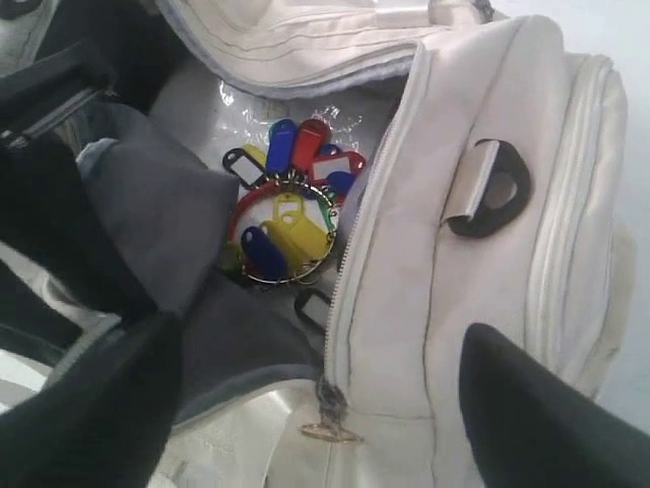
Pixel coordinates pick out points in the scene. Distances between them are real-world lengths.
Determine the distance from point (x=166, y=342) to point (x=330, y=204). about 10.5 inches
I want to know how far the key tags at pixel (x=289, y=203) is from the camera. about 14.9 inches
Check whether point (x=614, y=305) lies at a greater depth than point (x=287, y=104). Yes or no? no
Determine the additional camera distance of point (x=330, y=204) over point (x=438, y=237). about 5.9 inches
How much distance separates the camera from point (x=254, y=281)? about 14.0 inches
